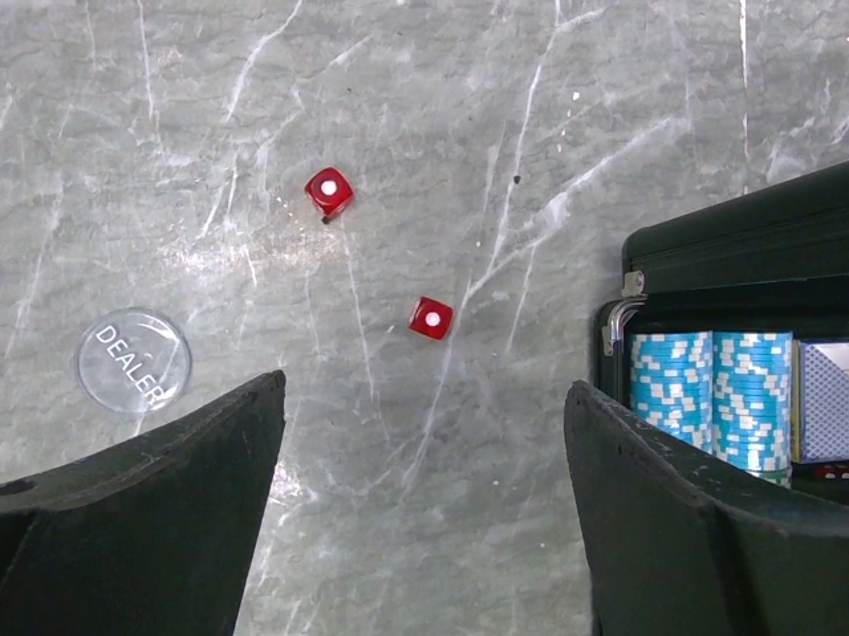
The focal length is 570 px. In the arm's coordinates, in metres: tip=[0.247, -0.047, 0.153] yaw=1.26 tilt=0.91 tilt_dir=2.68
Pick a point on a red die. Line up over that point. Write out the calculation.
Red die: pixel (329, 191)
Going straight down, the gripper lands at: (384, 358)
Gap right in the image ≈ -0.028 m
Gap up in the image ≈ 0.079 m
Image right, in the arm's axes = (cos(yaw), sin(yaw)) = (cos(1.26), sin(1.26)) = (0.306, 0.952)
Image up, in the arm's axes = (-sin(yaw), cos(yaw)) = (-0.952, 0.306)
Move = gap right * image right + gap up * image up = -0.028 * (0.306, 0.952) + 0.079 * (-0.952, 0.306) = (-0.084, -0.002) m
New position = tip + move = (0.247, -0.047) + (-0.084, -0.002) = (0.163, -0.049) m
Length of the move = sqrt((-0.084)^2 + (-0.002)^2) = 0.084 m
Lined up already (within 0.02 m)? 0.084 >= 0.02, so no
